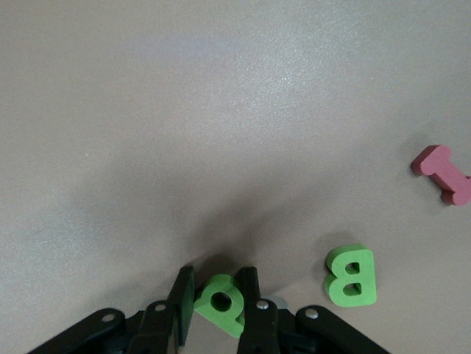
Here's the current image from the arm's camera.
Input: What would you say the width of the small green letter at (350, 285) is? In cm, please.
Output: 2.4 cm
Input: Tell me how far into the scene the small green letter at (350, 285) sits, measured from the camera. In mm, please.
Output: 154 mm
